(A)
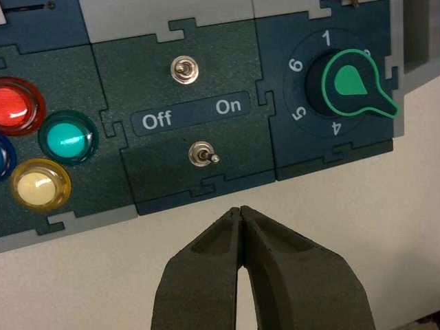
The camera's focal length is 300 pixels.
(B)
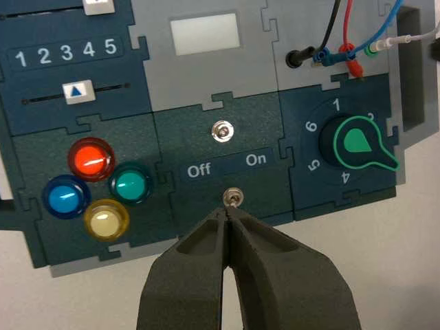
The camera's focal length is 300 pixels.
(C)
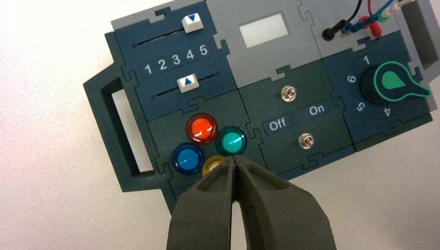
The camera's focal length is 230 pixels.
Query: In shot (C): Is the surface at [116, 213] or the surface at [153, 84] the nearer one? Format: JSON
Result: {"value": "surface at [153, 84]"}
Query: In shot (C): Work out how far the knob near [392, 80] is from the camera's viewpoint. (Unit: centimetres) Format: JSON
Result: {"value_cm": 22.5}
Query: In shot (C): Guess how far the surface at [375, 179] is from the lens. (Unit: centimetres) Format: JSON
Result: {"value_cm": 34.0}
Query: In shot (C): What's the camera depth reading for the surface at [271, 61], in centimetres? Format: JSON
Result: {"value_cm": 23.6}
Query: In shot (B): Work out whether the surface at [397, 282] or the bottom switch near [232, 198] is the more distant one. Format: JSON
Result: {"value": "surface at [397, 282]"}
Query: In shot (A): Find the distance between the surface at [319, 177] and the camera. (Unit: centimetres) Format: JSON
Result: {"value_cm": 32.7}
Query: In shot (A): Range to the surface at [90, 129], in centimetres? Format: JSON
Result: {"value_cm": 17.3}
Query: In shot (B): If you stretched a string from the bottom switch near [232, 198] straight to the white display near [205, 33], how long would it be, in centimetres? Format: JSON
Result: {"value_cm": 12.6}
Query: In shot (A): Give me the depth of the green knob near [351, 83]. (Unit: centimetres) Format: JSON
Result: {"value_cm": 18.5}
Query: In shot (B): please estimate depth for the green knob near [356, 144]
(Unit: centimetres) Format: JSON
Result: {"value_cm": 23.1}
